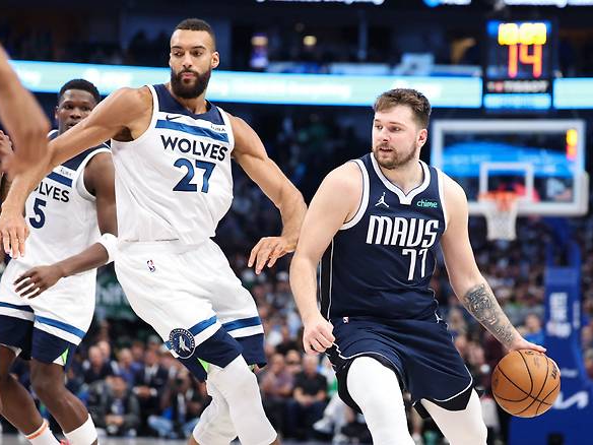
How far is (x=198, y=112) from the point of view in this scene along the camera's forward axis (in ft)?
19.0

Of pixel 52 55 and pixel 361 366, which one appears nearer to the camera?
pixel 361 366

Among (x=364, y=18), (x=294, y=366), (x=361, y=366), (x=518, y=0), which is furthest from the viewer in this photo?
(x=364, y=18)

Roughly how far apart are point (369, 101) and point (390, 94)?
17074mm

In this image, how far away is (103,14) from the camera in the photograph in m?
26.7

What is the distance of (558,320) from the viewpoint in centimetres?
1273

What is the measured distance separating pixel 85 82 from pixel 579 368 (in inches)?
316

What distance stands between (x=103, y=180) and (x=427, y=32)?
21663mm

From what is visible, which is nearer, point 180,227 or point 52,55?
point 180,227

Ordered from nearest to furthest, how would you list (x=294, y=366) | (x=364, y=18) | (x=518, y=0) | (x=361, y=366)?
(x=361, y=366), (x=294, y=366), (x=518, y=0), (x=364, y=18)

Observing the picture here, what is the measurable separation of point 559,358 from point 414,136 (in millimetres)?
8019

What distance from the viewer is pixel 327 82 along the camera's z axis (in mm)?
22540

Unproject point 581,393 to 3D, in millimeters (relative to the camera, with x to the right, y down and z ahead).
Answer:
(3384, 2033, 12498)

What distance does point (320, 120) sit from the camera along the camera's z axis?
26.6 metres

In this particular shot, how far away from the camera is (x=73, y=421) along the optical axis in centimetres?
640

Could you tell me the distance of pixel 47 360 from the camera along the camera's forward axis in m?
6.40

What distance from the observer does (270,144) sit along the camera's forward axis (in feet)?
85.4

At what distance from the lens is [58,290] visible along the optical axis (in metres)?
6.59

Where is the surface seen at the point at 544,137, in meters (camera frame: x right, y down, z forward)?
(3.52, -1.20, 14.93)

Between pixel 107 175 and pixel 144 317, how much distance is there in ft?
3.79

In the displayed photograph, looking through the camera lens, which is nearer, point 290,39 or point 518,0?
point 518,0

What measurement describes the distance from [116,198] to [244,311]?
1.03 metres

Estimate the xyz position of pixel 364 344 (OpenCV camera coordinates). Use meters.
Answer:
(0.32, 0.59, 5.07)
